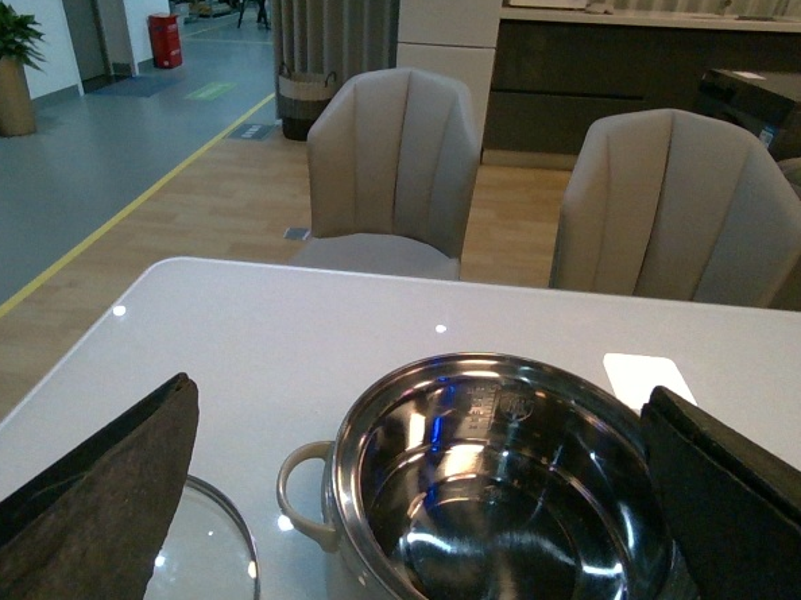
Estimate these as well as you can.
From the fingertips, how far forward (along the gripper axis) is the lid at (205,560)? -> About 18.7 cm along the axis.
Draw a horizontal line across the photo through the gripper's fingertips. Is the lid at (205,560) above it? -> No.
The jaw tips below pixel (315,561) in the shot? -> No.
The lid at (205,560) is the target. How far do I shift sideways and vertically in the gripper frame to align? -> It's 14.0 cm to the left and 34.1 cm down.
